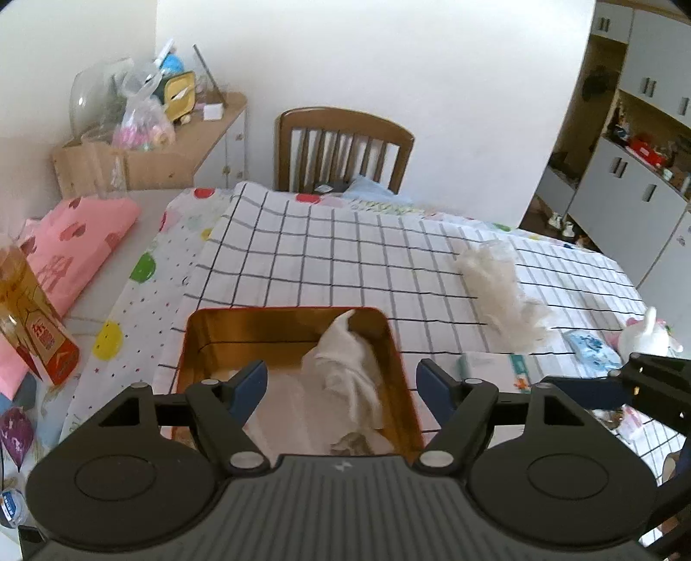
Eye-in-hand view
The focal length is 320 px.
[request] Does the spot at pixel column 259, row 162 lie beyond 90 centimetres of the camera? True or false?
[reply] True
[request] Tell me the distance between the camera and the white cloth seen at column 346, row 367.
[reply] 25.7 centimetres
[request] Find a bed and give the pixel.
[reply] Not visible
